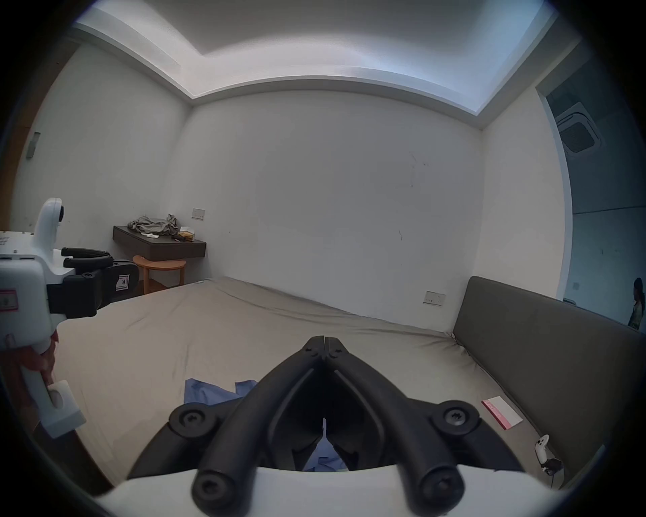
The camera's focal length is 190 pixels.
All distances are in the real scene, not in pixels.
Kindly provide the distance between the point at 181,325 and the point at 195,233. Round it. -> I'd say 1.2 m.
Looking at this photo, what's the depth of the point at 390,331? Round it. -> 1.2 m, roughly.
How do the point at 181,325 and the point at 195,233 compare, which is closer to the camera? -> The point at 181,325, I think.
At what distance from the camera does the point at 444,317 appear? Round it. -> The depth is 1.3 m.
